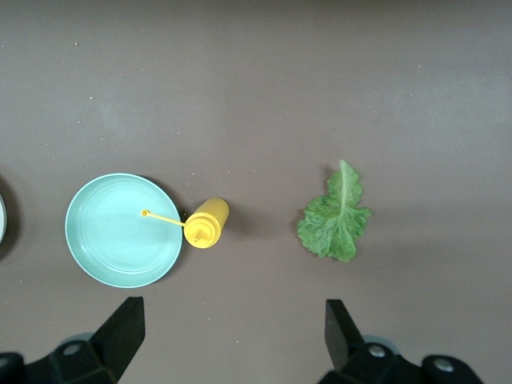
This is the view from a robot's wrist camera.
Query: Suppose the pale green plate at (120, 231) moved straight down the image without any sideways drift. Would it end up in the right half of the frame?
[A] no
[B] yes
Result: [A] no
Query: If the green lettuce leaf at (336, 219) is going to bump into the yellow mustard bottle at (206, 222) by moving sideways, it has to move which way in the picture, left or right?
[A] right
[B] left
Result: [B] left
Query: Suppose the green lettuce leaf at (336, 219) and the yellow mustard bottle at (206, 222) swapped spots. In the image, which side of the green lettuce leaf at (336, 219) would the yellow mustard bottle at (206, 222) then be on: left or right?
[A] left
[B] right
Result: [B] right
Query: Is the left half of the image free of the part of the pale green plate at (120, 231)?
[A] no
[B] yes
Result: [A] no
